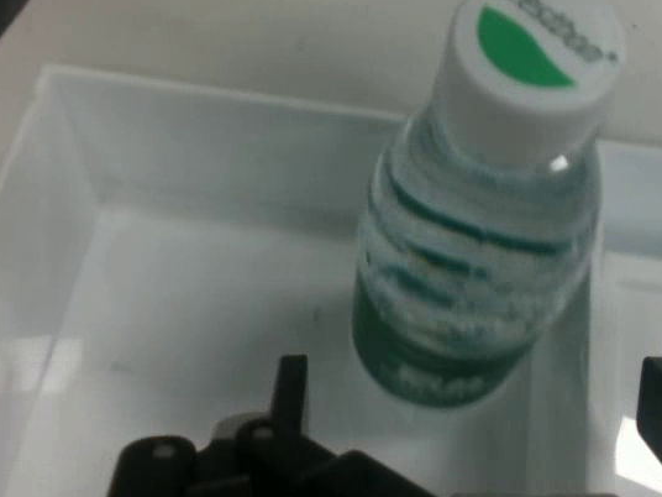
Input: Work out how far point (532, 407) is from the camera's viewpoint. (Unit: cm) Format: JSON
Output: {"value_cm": 28.2}
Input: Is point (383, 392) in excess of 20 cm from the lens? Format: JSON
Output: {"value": true}
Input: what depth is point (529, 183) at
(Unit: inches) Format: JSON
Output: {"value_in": 7.4}
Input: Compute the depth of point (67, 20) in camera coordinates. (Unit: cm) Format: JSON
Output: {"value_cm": 37.3}
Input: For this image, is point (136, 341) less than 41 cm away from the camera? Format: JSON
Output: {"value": true}
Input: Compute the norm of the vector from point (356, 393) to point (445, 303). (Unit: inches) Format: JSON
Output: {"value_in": 3.6}
